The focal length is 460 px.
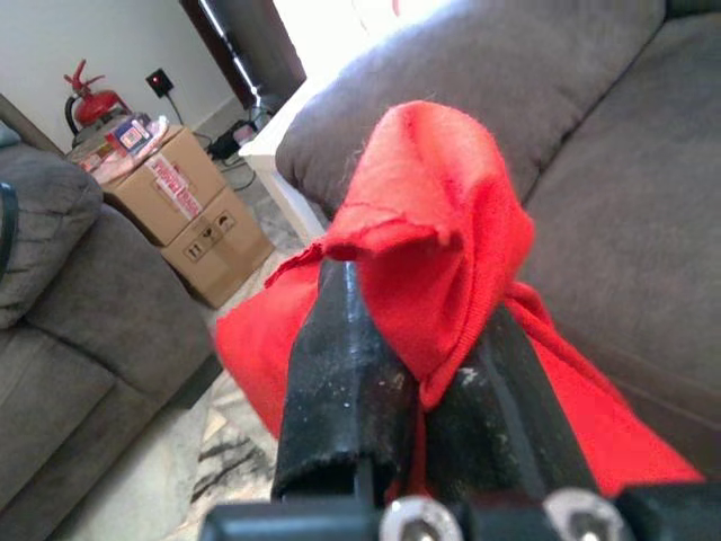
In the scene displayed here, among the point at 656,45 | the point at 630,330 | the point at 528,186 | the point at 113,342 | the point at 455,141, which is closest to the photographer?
the point at 455,141

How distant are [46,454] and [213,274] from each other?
0.51 m

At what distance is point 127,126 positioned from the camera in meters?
1.00

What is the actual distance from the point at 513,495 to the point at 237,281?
1.22 m

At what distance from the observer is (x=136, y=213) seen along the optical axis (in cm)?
100.7

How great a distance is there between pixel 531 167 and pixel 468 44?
0.15 m

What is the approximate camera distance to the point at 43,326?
773mm

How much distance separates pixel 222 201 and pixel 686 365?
1.02 m

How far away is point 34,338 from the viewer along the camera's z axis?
770 mm

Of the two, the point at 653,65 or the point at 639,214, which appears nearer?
the point at 639,214

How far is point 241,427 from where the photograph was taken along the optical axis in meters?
0.95

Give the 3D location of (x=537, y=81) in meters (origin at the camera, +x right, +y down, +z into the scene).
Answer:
(0.189, -0.190, 0.477)

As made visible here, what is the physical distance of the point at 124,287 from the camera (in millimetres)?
844

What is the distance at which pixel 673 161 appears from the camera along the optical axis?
41.8 centimetres

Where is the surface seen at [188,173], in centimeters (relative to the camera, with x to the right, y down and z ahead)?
(-39.4, -21.2, 107.2)

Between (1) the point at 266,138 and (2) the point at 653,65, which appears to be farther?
(1) the point at 266,138

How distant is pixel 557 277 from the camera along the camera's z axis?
0.42 meters

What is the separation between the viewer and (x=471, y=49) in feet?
1.58

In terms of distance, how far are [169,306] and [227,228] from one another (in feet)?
1.04

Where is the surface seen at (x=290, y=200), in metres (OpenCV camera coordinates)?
(-0.160, -0.151, 1.087)

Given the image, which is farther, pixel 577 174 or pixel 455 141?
pixel 577 174

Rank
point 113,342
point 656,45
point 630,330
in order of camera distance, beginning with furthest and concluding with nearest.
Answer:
point 113,342
point 656,45
point 630,330

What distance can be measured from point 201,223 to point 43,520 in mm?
663
